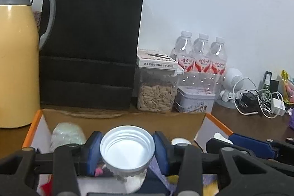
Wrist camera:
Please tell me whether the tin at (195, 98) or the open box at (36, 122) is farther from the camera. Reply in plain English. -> The tin is deeper.
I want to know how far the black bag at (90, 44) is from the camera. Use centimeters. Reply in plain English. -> I'd estimate 50.4 cm.
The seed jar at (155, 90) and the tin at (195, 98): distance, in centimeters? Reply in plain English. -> ~11.6 cm
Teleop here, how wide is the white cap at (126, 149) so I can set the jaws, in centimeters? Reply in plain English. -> That'd be about 3.5 cm.
